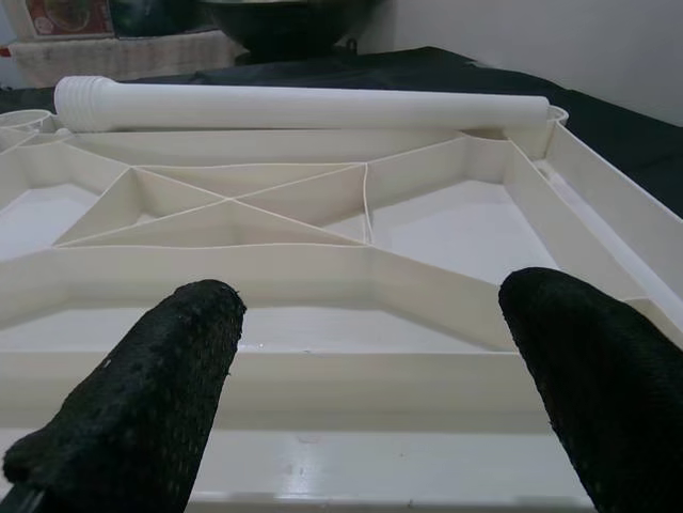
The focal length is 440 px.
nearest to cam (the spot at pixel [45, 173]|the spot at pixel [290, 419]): The spot at pixel [290, 419]
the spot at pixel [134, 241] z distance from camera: 24.3 centimeters
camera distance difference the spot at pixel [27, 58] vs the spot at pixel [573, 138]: 62.3 centimeters
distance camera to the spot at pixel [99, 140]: 34.5 centimeters
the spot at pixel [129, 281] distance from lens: 22.5 centimeters
